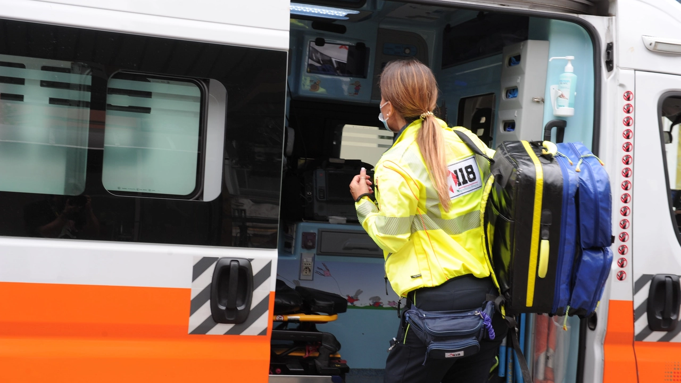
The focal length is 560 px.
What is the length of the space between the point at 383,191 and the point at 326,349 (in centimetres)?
201

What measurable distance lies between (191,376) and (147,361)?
0.17 m

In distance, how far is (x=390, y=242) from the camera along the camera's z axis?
1992mm

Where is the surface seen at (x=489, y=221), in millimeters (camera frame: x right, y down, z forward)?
(578, 118, 2176)

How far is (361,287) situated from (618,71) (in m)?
2.53

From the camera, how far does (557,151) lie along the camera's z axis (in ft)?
7.19

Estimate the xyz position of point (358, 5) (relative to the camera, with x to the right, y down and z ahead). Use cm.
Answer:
(12, -126, 380)

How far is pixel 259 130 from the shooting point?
220cm

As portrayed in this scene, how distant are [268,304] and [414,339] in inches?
23.0

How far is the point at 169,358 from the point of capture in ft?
6.94

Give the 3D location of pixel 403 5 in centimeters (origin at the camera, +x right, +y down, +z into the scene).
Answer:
(48, -142, 427)

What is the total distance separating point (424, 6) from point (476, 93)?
3.06 feet

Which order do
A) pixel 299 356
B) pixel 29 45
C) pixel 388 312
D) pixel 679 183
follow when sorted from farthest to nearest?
pixel 388 312
pixel 299 356
pixel 679 183
pixel 29 45

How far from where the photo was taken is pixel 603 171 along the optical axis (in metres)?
2.14

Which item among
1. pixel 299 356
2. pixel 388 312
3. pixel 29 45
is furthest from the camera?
pixel 388 312

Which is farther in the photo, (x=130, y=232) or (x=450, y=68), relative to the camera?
(x=450, y=68)

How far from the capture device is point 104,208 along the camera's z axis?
2076mm

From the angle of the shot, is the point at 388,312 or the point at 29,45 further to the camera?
the point at 388,312

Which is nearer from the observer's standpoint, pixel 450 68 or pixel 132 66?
pixel 132 66

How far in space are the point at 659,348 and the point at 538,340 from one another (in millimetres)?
541

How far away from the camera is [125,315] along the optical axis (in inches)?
82.3

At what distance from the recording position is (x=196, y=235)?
2.13m

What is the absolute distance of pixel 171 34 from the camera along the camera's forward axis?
211cm
